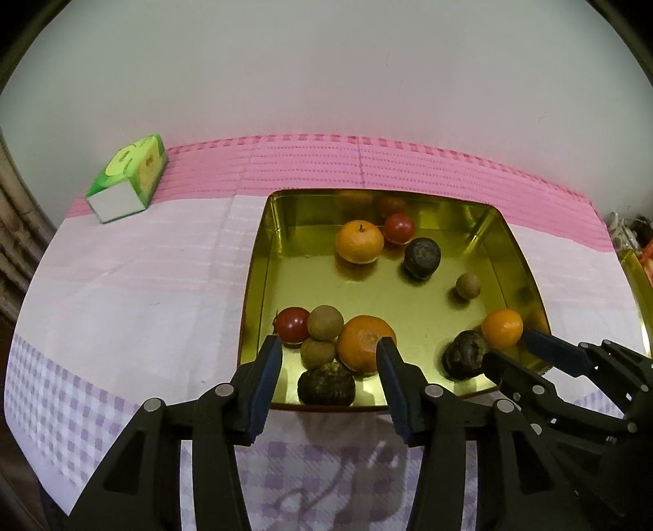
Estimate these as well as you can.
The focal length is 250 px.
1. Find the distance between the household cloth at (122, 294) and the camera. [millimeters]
205mm
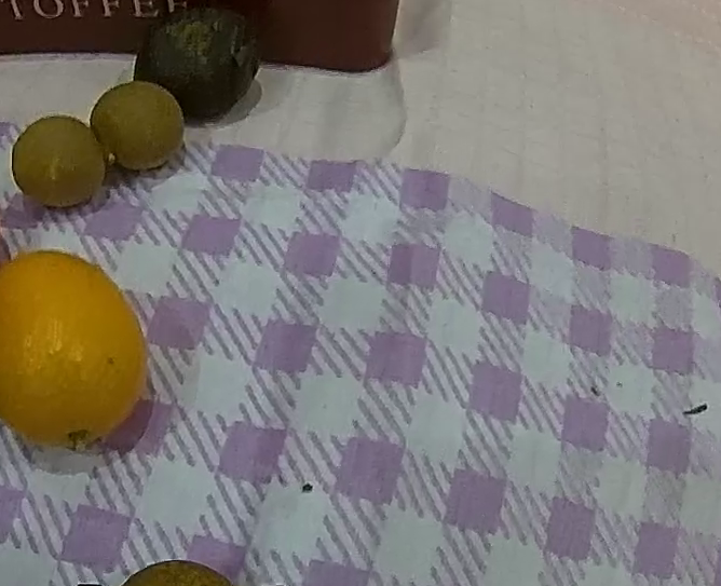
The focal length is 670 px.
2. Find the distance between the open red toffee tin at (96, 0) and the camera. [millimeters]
176mm
